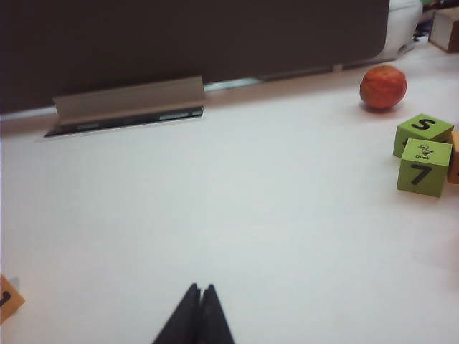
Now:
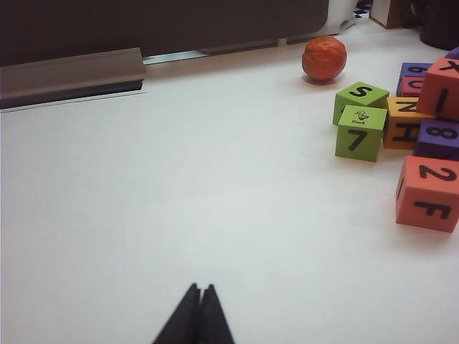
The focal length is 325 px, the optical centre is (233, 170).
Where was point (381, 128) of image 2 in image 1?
[446, 164]
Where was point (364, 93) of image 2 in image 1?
[427, 126]
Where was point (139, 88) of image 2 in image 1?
[200, 114]
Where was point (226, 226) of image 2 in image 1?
[286, 256]
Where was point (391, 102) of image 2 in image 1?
[456, 137]
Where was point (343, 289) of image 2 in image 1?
[408, 330]
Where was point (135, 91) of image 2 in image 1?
[195, 117]
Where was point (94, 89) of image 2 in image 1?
[158, 115]
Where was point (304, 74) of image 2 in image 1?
[361, 102]
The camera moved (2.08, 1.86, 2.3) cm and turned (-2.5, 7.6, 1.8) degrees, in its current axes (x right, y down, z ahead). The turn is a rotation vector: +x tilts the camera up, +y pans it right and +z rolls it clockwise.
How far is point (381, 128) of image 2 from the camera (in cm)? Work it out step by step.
Match in image 1: (446, 164)
Lens distortion: small
Corrected for the turn = (446, 164) rotated by (2.5, -7.6, -1.8) degrees = (389, 145)
Shift in y = 145 - 128 = 17 px
Pixels from centre = 145 - 170 = -25 px
Depth = (focal length * move down - pixels from centre * move ahead) / shift = (325 * 1.86 - (-25) * 2.3) / 17 = (604.5 - (-57.5)) / 17 = 662 / 17 = 38.9 cm
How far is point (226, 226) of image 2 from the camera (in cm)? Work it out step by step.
Match in image 1: (286, 256)
Lens distortion: small
Corrected for the turn = (286, 256) rotated by (2.5, -7.6, -1.8) degrees = (244, 239)
Shift in x = 244 - 226 = 18 px
Pixels from centre = 244 - 233 = 11 px
Depth = (focal length * move right - pixels from centre * move ahead) / shift = (325 * 2.08 - 11 * 2.3) / 18 = (676 - 25.3) / 18 = 650.7 / 18 = 36.2 cm
